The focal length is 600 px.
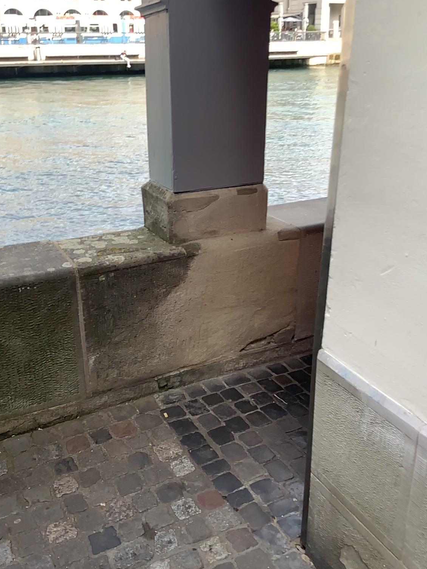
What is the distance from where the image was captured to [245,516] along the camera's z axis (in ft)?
6.76

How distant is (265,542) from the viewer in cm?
195

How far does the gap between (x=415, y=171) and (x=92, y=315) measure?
1.59 m

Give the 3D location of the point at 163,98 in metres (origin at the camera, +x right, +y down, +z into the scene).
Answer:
(-0.21, -0.77, 2.47)

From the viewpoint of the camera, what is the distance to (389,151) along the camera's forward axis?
132 centimetres

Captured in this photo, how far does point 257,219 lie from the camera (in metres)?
2.81

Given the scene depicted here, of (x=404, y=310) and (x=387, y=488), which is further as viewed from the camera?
(x=387, y=488)

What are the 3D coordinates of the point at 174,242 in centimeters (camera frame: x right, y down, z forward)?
(-17, -19, 268)

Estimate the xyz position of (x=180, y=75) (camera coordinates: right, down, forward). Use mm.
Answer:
(-133, -845, 2409)

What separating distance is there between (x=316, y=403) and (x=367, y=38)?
0.96 meters

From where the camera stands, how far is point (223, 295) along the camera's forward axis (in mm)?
2804

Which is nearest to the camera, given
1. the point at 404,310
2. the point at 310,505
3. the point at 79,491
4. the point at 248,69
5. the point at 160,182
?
the point at 404,310

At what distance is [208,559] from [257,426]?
0.72 metres

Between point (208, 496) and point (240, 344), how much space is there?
92cm

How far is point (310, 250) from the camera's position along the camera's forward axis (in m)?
2.92

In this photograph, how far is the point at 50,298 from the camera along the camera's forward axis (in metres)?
2.39

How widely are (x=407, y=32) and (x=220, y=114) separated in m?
1.40

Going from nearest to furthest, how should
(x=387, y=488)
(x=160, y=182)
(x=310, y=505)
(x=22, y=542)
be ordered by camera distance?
(x=387, y=488) < (x=310, y=505) < (x=22, y=542) < (x=160, y=182)

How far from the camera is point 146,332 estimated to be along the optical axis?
267 cm

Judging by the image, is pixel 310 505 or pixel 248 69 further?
pixel 248 69

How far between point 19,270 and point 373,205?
1.51m

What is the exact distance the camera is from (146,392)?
9.06 ft
